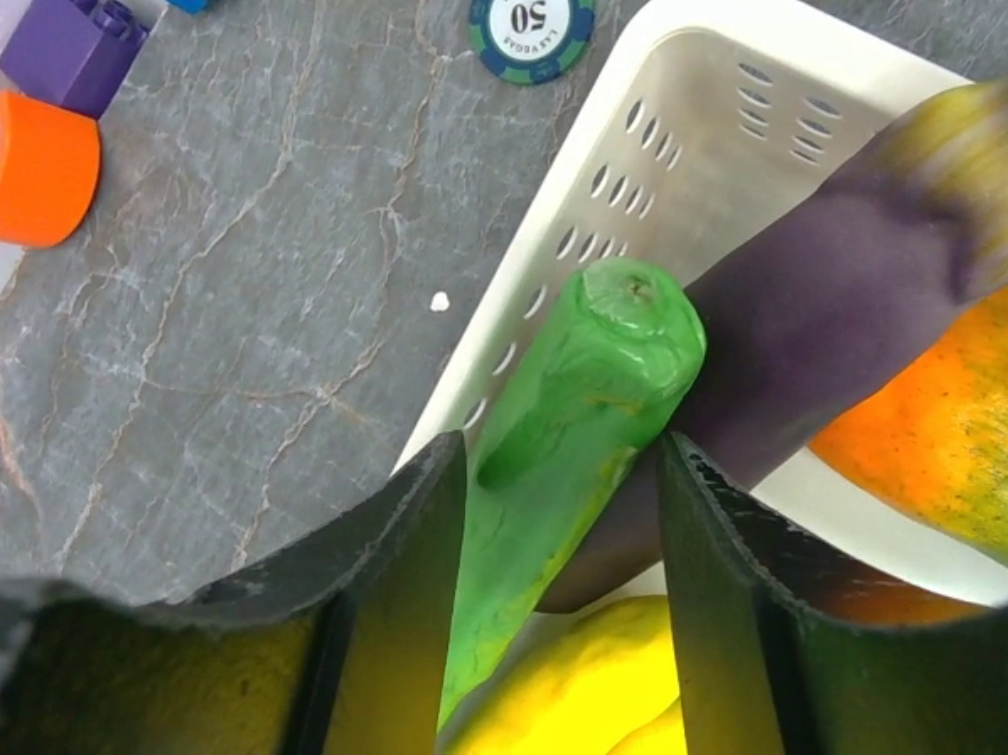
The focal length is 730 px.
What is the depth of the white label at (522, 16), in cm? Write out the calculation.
Physical span ~ 2.5 cm
Endpoints: (489, 16), (570, 16)
Span in pixels = 570 - 489 = 81 px
Distance = focal length * physical span / span in pixels = 730 * 2.5 / 81 = 22.5 cm
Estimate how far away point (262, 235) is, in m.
0.258
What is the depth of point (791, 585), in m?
0.072
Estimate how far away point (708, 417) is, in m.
0.139
